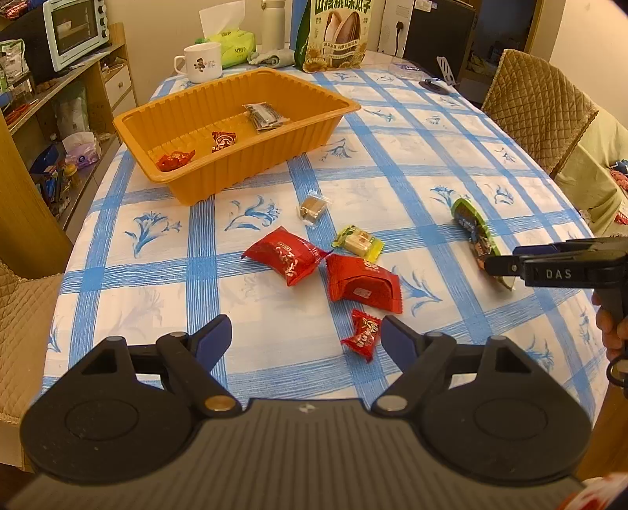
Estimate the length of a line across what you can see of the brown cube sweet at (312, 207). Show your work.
Actual size ≈ 3.0 cm
Endpoints: (306, 220), (319, 195)
Size in pixels = √((319 − 306)² + (220 − 195)²) = 28 px
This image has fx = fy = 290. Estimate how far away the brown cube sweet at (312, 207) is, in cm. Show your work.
Depth = focal length × actual size ÷ size in pixels = 290 × 3.0 ÷ 28 = 31.1 cm
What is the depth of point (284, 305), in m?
0.236
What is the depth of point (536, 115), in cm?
70.4
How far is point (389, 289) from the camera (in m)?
0.227
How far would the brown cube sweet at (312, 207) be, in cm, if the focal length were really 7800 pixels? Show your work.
Depth = focal length × actual size ÷ size in pixels = 7800 × 3.0 ÷ 28 = 835.7 cm
